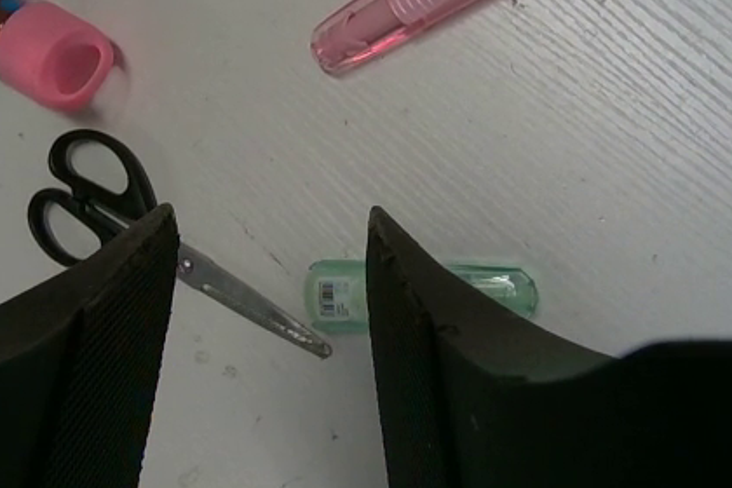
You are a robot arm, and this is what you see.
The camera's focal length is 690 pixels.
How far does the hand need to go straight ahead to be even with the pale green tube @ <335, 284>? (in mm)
Around 42 mm.
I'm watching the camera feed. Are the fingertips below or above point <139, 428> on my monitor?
Above.
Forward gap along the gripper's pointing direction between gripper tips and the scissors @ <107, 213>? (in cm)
Around 9.2 cm.
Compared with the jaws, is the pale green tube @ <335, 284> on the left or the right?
Right.
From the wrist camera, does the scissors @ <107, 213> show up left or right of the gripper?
Left.
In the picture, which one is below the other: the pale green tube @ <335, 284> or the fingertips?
The pale green tube @ <335, 284>.
